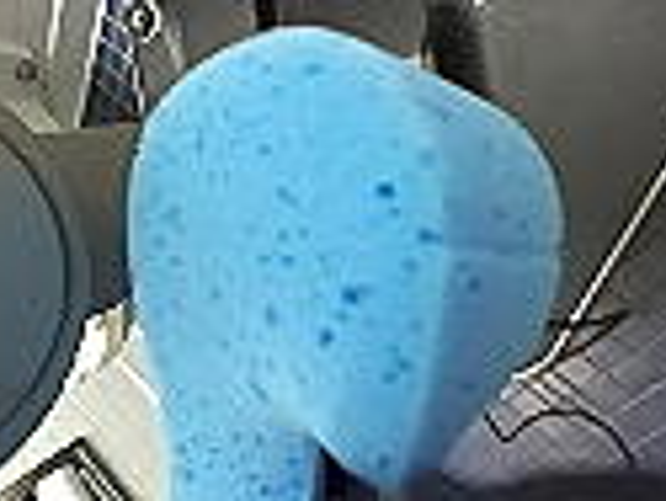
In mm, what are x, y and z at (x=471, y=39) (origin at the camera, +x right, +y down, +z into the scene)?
(119, -183, 421)

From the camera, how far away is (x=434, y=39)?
0.44 metres

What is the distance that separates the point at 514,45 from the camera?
1.334 ft

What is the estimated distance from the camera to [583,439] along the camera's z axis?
30.14 inches

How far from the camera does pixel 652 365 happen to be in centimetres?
72.1

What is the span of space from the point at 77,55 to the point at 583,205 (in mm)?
1135

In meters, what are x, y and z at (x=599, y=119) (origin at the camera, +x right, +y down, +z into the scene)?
(0.208, -0.103, 0.391)

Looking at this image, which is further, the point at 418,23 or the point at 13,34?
the point at 13,34

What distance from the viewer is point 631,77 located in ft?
1.24

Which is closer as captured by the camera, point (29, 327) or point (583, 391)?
point (29, 327)

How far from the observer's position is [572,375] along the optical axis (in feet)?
2.55

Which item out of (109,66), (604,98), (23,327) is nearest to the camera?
(23,327)

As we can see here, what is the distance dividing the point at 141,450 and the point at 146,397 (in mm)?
131

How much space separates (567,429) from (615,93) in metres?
0.58

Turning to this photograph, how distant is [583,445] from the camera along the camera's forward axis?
2.525 feet

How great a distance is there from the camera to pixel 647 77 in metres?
0.37

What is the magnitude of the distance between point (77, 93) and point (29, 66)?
0.14 m
